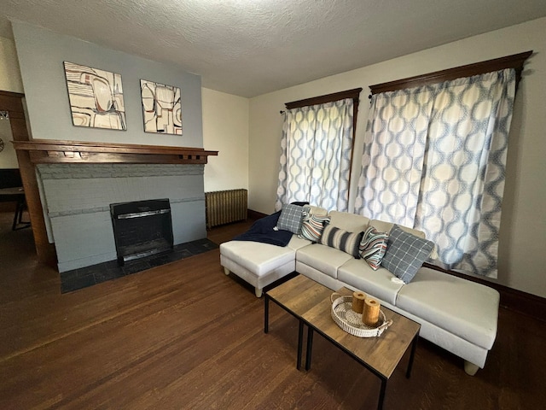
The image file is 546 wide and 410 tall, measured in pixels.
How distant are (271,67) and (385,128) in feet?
5.88

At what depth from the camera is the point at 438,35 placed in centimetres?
215

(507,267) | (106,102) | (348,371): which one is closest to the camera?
(348,371)

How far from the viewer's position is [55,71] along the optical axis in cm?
232

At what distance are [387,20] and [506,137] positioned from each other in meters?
1.59

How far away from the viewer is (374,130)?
2842 millimetres

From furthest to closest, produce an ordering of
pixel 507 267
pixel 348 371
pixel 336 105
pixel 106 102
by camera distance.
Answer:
pixel 336 105
pixel 106 102
pixel 507 267
pixel 348 371

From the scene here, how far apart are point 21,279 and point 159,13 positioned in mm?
3289

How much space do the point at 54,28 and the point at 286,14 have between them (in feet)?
7.90

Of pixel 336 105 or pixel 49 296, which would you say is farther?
pixel 336 105

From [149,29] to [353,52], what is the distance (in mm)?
2246

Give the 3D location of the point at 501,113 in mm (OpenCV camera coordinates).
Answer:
(2224, -894, 2062)

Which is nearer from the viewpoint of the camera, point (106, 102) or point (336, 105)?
point (106, 102)

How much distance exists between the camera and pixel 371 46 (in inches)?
94.0

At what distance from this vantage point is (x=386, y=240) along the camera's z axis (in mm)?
2129

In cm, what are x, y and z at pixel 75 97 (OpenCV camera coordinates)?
(-228, -124, 245)

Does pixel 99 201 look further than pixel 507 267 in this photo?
Yes

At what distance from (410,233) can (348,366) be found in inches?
52.9

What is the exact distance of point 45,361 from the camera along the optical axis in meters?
1.53

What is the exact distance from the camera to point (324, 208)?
323 centimetres

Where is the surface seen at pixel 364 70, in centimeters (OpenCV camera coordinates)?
(127, -186, 294)

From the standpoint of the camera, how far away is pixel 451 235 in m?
2.39

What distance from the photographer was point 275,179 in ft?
14.7
